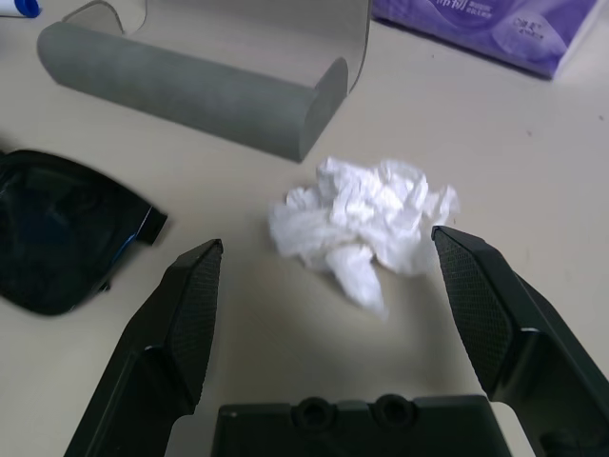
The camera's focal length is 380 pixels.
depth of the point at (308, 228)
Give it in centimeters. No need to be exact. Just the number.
14

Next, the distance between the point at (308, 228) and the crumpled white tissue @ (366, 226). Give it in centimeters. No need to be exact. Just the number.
2

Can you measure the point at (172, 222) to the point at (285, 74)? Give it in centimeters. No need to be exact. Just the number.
11

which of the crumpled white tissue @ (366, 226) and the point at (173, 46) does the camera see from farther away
point at (173, 46)

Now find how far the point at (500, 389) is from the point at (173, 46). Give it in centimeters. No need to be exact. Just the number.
25

